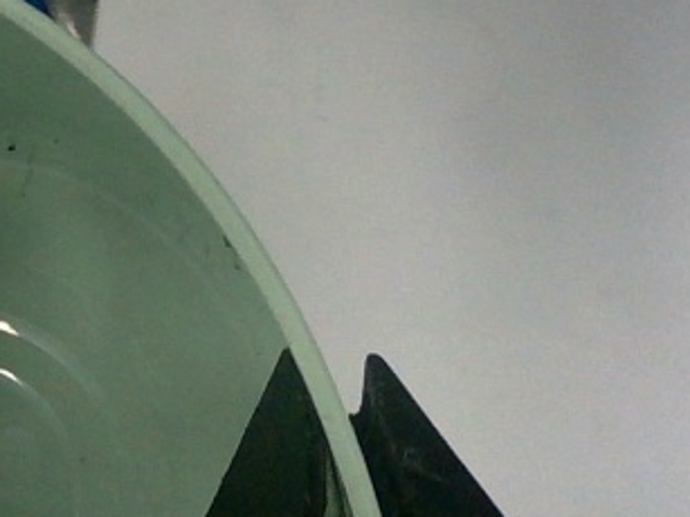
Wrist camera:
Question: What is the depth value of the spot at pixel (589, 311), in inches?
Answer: 12.5

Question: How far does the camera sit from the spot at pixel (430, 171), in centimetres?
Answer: 34.0

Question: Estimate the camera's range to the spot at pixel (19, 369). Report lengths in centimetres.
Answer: 11.5

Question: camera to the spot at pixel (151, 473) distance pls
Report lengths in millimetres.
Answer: 110

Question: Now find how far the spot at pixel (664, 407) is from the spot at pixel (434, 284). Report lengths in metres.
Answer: 0.082

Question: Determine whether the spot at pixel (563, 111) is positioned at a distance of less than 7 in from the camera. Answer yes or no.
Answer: no

